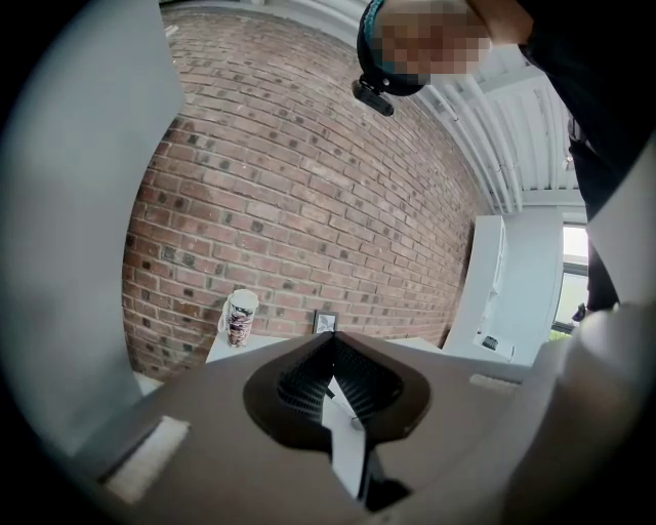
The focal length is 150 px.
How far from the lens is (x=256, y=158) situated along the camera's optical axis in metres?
0.46

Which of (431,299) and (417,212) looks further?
(431,299)

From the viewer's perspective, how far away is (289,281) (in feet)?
1.85

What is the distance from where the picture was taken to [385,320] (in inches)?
31.78

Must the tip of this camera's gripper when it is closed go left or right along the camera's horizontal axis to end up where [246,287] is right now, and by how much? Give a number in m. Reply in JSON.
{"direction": "left", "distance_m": 0.297}

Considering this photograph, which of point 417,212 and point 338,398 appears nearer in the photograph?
point 338,398

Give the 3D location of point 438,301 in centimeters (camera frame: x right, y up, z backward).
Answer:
(85.4, -33.2, -104.3)

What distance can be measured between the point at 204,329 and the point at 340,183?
776mm

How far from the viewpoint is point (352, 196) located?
62.2 centimetres

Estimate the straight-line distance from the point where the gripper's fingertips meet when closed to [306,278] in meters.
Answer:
0.49

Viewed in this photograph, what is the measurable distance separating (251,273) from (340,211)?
0.41 meters

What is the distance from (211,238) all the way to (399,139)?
3.336 feet

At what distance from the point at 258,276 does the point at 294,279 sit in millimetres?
131

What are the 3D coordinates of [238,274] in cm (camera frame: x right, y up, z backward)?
(-31.0, -5.1, -48.7)

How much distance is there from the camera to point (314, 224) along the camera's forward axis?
0.57 metres

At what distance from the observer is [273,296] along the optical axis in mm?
546

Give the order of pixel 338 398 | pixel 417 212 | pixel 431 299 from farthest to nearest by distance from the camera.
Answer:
pixel 431 299 → pixel 417 212 → pixel 338 398

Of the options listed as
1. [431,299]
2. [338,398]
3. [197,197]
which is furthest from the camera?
[431,299]

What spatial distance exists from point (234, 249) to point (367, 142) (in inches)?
29.04

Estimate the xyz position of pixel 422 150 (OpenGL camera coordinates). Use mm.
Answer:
(607, 708, -788)

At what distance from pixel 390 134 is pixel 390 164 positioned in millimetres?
189

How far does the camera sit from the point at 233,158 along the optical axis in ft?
1.39

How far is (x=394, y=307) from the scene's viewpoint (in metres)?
0.82

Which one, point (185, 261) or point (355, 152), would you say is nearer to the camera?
point (185, 261)

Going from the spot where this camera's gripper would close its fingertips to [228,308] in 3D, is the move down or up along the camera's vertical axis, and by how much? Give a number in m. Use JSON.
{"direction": "down", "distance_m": 0.089}

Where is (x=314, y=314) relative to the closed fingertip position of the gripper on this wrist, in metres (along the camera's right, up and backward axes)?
(-0.069, -0.174, -0.511)

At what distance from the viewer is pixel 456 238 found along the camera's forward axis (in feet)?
3.48
